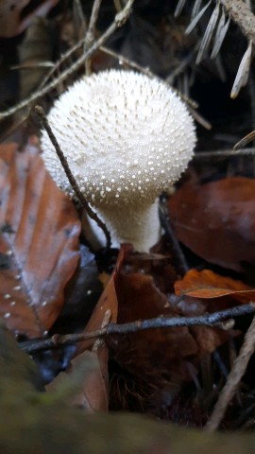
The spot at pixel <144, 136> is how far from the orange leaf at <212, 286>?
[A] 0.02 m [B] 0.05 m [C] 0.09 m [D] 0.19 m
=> [B]
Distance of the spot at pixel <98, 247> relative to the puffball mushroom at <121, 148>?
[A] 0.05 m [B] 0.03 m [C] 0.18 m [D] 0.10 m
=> [A]
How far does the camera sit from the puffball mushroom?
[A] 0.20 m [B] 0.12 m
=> [A]
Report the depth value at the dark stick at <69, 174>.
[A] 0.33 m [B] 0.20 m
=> [B]
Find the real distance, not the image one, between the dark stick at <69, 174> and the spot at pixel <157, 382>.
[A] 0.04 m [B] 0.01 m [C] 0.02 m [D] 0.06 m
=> [D]
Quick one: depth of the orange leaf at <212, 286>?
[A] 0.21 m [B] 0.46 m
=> [A]
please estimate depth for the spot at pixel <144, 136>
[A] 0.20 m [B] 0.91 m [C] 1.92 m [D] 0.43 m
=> [A]
